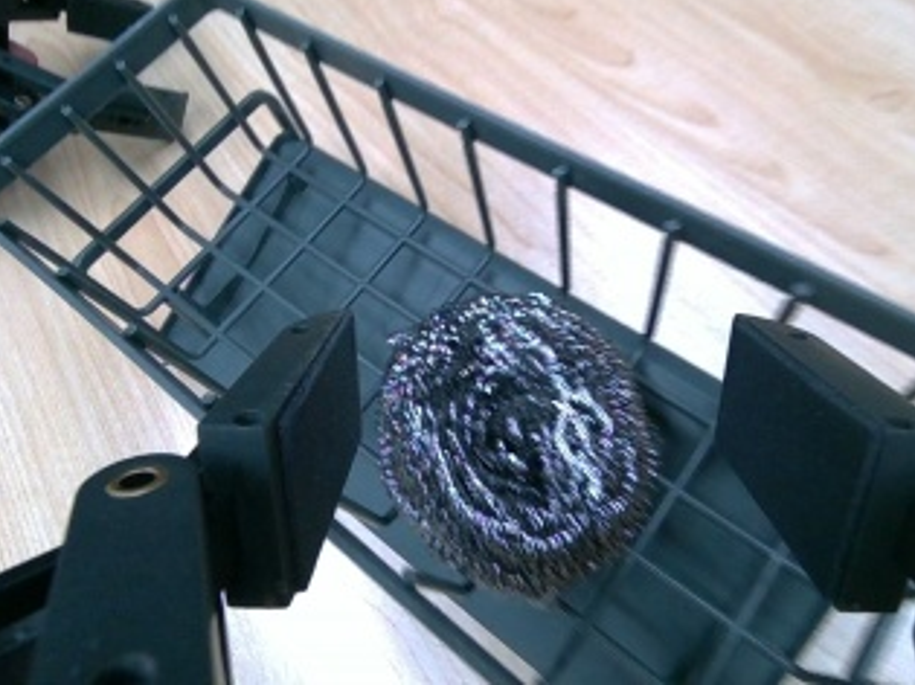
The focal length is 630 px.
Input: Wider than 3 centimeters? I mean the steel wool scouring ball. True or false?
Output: True.
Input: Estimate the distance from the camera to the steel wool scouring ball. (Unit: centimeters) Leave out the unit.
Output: 12.2
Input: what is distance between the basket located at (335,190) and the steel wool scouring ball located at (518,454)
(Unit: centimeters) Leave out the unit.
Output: 13.7
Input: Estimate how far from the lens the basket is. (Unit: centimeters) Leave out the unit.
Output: 22.1
